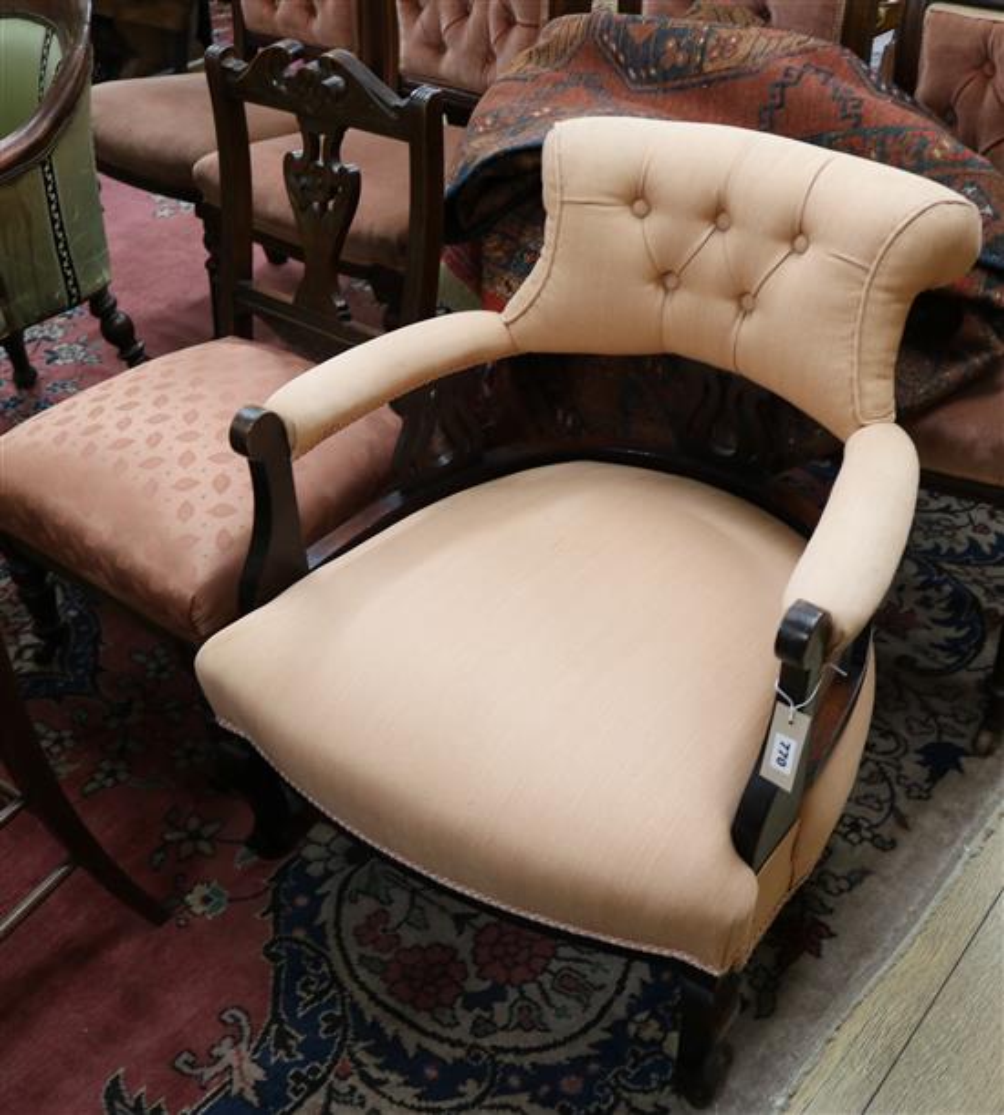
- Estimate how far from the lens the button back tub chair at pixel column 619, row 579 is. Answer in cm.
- 169.1cm
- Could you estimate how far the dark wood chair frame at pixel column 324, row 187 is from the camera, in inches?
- 79.6in
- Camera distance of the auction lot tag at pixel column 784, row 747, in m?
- 1.434m
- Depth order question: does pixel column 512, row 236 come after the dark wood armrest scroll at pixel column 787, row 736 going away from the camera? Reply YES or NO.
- YES
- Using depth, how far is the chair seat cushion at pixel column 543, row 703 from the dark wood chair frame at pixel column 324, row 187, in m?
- 0.794m
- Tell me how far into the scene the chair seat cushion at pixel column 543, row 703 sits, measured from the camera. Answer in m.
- 1.551m
